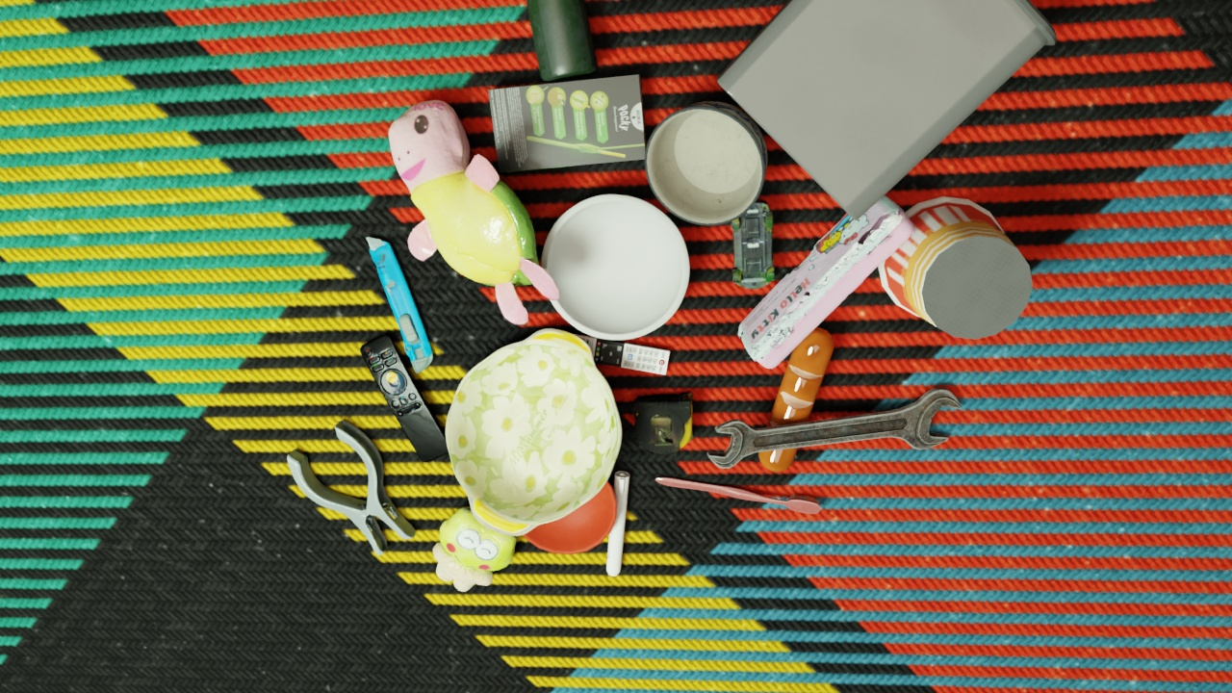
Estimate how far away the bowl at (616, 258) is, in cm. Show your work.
Edges: (541, 265), (689, 265)
Physical span ≈ 15.1 cm
Span in the image = 689 − 541 = 148 px
Focal length ≈ 880 px
Distance from the camera = focal length × physical span ÷ span in the image = 880 × 15.1 ÷ 148 = 89.8 cm
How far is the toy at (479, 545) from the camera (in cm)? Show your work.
Edges: (442, 522), (509, 563)
Physical span ≈ 9.2 cm
Span in the image = √((509 − 442)² + (563 − 522)²) = 79 px
Distance from the camera = focal length × physical span ÷ span in the image = 880 × 9.2 ÷ 79 = 102.5 cm
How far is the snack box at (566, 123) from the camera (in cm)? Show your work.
Edges: (492, 131), (643, 116)
Physical span ≈ 14.9 cm
Span in the image = √((643 − 492)² + (131 − 116)²) = 152 px
Distance from the camera = focal length × physical span ÷ span in the image = 880 × 14.9 ÷ 152 = 86.3 cm
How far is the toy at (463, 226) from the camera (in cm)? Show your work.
Edges: (389, 128), (527, 319)
Physical span ≈ 23.3 cm
Span in the image = √((527 − 389)² + (319 − 128)²) = 236 px
Distance from the camera = focal length × physical span ÷ span in the image = 880 × 23.3 ÷ 236 = 86.9 cm
